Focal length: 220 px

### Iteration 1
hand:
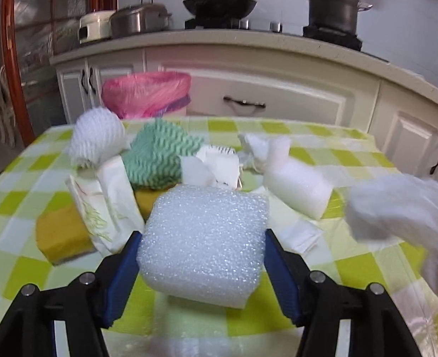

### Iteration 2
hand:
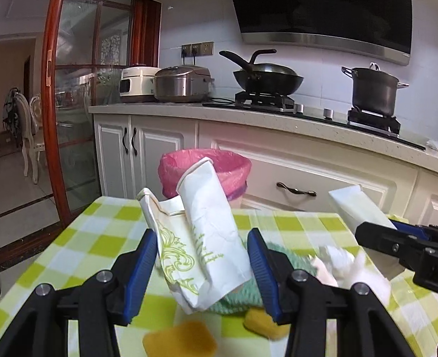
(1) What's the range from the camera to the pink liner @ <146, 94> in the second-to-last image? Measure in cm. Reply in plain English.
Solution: Its depth is about 45.5 centimetres.
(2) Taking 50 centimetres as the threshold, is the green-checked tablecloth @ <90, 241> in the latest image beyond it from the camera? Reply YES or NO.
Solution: NO
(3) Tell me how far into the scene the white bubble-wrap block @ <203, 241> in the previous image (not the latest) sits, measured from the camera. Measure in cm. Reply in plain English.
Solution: Estimated at 11.0 centimetres.
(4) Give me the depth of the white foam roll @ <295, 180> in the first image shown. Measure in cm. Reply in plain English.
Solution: That's 24.1 centimetres.
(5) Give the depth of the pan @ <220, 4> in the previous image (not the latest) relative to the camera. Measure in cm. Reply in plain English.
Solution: 62.2 centimetres.
